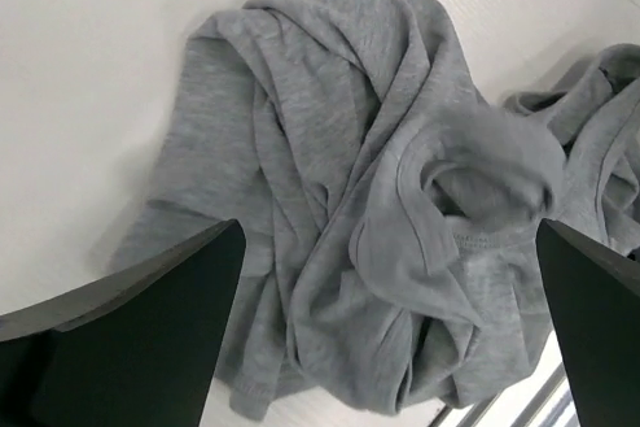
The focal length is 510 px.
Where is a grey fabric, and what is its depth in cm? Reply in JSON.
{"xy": [389, 196], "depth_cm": 21.5}
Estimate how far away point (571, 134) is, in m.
0.300
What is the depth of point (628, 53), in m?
0.316
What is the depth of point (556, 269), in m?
0.135
